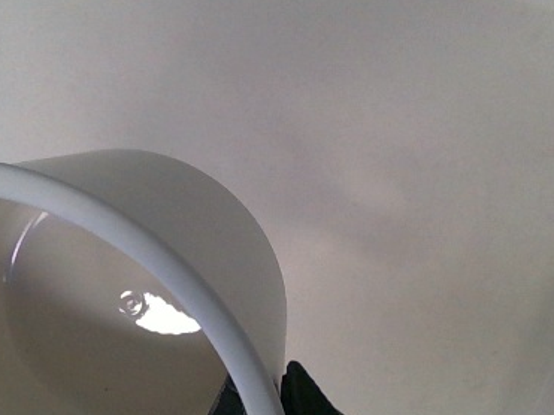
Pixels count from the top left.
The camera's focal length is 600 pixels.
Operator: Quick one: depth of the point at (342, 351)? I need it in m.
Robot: I'd estimate 0.233 meters.
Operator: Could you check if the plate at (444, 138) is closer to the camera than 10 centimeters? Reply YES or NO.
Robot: NO
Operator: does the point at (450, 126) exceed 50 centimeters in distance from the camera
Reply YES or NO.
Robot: NO
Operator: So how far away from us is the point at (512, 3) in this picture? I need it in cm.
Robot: The point at (512, 3) sits about 24.3 centimeters away.
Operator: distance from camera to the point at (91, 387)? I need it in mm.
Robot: 162 millimeters, roughly.
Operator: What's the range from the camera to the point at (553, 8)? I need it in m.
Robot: The depth is 0.240 meters.
